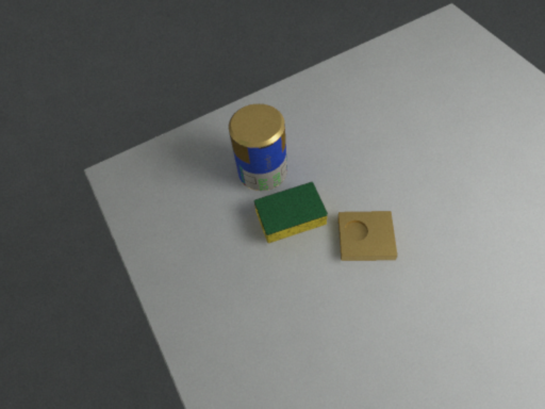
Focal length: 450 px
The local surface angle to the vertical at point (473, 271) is 90 degrees.
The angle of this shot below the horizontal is 59 degrees.
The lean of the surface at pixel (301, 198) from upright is 90 degrees.
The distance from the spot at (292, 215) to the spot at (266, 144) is 0.10 metres.
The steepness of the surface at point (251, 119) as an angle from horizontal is 0 degrees.
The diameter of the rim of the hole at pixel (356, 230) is 0.03 metres.
